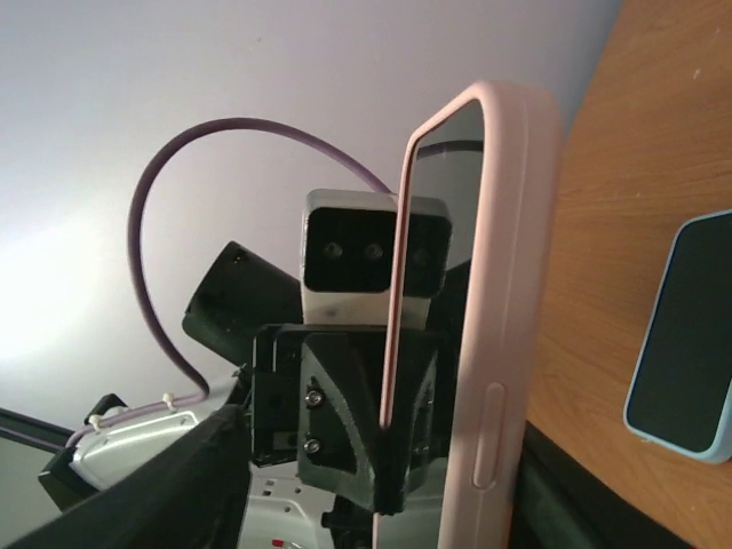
<question>Swiping the phone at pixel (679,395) toward the gripper: right or left, from the camera's view? Return JSON.</question>
<answer>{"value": "left"}</answer>
<question>Suppose the phone were carried across to the other side of the gripper. Would the gripper then be to the right of it, as the camera sees it? Return JSON.</question>
<answer>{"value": "yes"}</answer>
<question>For the part of the pink case at pixel (519,177) to be deleted by the crop, which half of the frame should be trimmed off, right or left? Return JSON.</question>
<answer>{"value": "right"}</answer>
